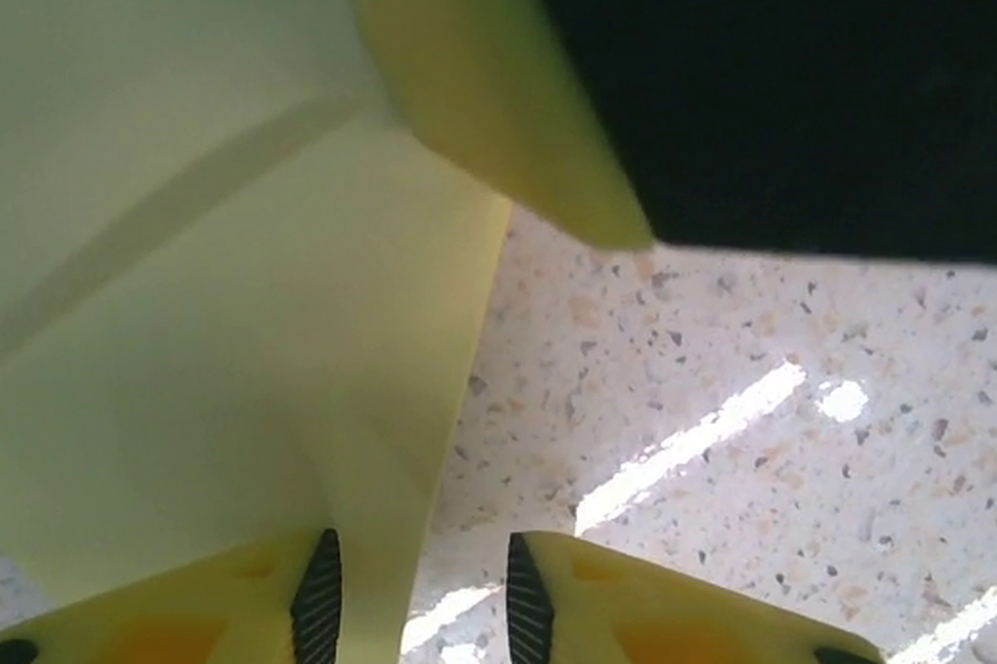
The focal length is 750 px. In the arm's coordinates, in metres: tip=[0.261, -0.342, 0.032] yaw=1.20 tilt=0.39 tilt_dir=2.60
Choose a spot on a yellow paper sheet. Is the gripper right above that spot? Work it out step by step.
Yellow paper sheet: at (92, 84)
Spot straight below the gripper: (413, 506)
Error right in the picture ≈ -0.046 m
Error up in the picture ≈ 0.063 m
Picture right, in the arm's axes = (cos(yaw), sin(yaw)) = (cos(1.20), sin(1.20)) = (0.362, 0.932)
Picture up, in the arm's axes = (-sin(yaw), cos(yaw)) = (-0.932, 0.362)
Move = error right × picture right + error up × picture up = -0.046 × (0.362, 0.932) + 0.063 × (-0.932, 0.362) = (-0.075, -0.020) m
New position = tip + move = (0.261, -0.342) + (-0.075, -0.020) = (0.186, -0.362) m
Distance to move = √((-0.075)² + (-0.020)²) = 0.078 m
Lined up (within 0.02 m)? 0.078 ≥ 0.02, so no
